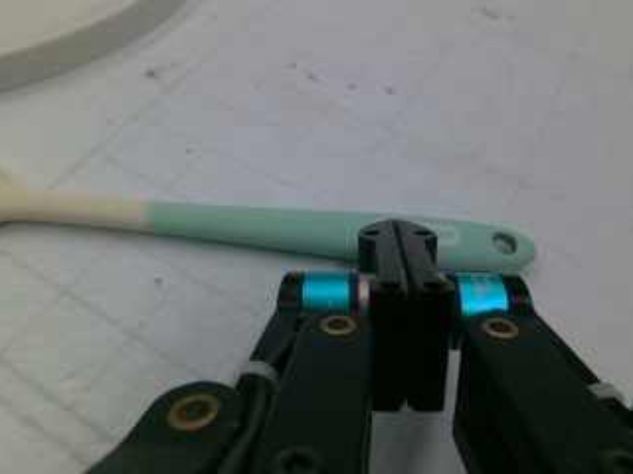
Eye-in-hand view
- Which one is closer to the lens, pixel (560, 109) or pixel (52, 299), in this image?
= pixel (52, 299)
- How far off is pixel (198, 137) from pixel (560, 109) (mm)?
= 131
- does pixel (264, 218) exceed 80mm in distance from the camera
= yes
